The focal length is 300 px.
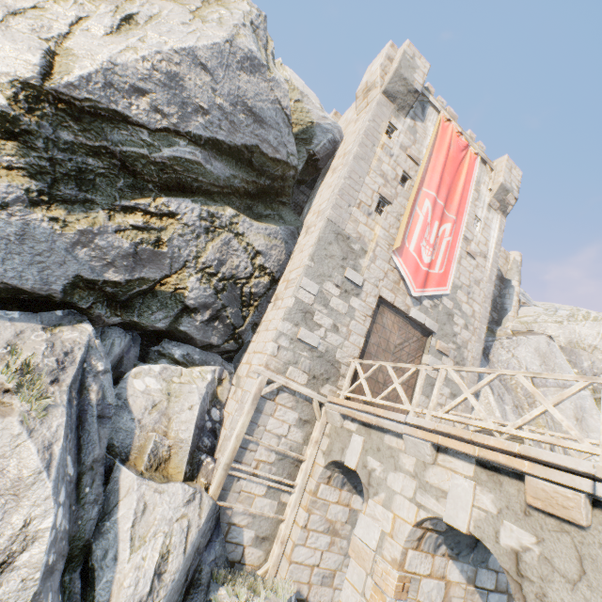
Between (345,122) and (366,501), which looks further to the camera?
(345,122)

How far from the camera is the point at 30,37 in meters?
6.32

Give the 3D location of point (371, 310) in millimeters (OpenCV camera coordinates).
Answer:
(2428, 342, 10430)

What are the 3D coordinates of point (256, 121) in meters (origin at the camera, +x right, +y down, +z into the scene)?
(-1.49, -5.99, 10.07)

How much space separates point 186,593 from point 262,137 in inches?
487

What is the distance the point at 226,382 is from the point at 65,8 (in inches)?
424

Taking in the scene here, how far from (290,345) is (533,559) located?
6.27 meters

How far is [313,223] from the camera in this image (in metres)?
10.9

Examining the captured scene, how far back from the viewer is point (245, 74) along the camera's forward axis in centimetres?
966

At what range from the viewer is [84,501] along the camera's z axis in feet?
17.7

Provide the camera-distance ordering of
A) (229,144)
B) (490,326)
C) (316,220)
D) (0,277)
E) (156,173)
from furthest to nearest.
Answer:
1. (490,326)
2. (316,220)
3. (229,144)
4. (156,173)
5. (0,277)

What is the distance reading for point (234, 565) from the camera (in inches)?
289

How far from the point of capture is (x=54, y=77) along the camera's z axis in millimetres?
6184

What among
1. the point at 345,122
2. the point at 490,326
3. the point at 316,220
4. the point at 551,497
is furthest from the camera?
the point at 490,326

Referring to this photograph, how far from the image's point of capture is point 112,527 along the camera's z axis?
5.48 metres

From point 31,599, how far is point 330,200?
36.0 ft

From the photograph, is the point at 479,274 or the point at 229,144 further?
the point at 479,274

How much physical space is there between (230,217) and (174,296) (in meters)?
3.04

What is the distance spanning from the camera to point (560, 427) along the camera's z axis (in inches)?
532

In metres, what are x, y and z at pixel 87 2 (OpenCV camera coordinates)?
(-5.70, -7.98, 8.05)

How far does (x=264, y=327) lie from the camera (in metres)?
9.75

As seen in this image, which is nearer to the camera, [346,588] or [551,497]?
[551,497]

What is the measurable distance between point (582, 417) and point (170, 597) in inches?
691
